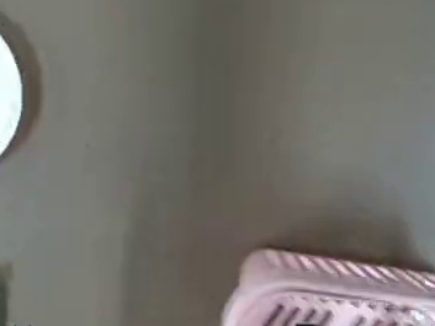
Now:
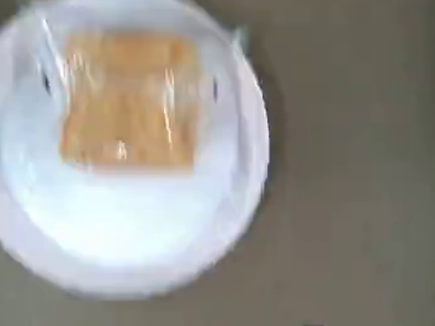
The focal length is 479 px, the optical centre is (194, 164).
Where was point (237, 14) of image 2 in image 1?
[17, 24]
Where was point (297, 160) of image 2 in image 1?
[47, 116]
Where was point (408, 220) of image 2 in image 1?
[111, 159]
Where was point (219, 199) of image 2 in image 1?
out of view
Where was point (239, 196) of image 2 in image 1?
[7, 133]
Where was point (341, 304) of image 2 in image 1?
[70, 206]
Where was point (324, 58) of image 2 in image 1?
[66, 56]
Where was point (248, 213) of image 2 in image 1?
[10, 143]
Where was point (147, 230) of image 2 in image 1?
out of view
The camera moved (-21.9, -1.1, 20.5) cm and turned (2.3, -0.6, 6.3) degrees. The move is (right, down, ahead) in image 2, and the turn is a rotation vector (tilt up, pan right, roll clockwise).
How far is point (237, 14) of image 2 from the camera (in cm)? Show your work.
Match in image 1: (17, 24)
Lens distortion: small
Without the rotation = (17, 24) rotated by (-2.3, 0.6, -6.3) degrees = (11, 65)
Shift in x = 11 - 237 = -226 px
Pixels from centre = 11 - 194 = -183 px
Depth = (focal length × move right - pixels from centre × move ahead) / shift = (479 × (-21.9) - (-183) × 20.5) / (-226) = (-10490.1 - (-3751.5)) / (-226) = -6738.6 / (-226) = 29.8 cm
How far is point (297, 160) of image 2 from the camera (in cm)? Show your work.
Match in image 1: (47, 116)
Lens distortion: small
Without the rotation = (47, 116) rotated by (-2.3, 0.6, -6.3) degrees = (50, 151)
Shift in x = 50 - 297 = -247 px
Pixels from centre = 50 - 194 = -144 px
Depth = (focal length × move right - pixels from centre × move ahead) / shift = (479 × (-21.9) - (-144) × 20.5) / (-247) = (-10490.1 - (-2952)) / (-247) = -7538.1 / (-247) = 30.5 cm
